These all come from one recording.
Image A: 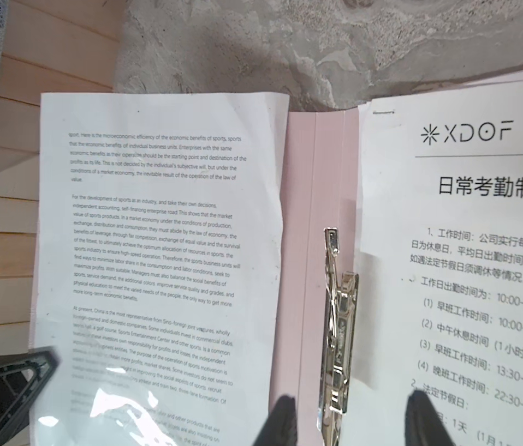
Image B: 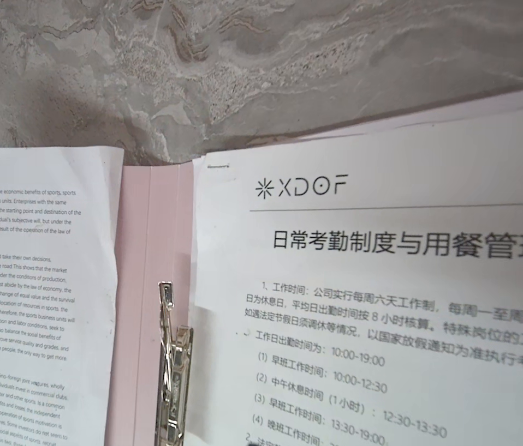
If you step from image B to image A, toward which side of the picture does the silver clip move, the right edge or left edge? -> right edge
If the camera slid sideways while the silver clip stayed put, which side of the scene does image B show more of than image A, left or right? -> right
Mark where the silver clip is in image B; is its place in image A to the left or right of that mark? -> right
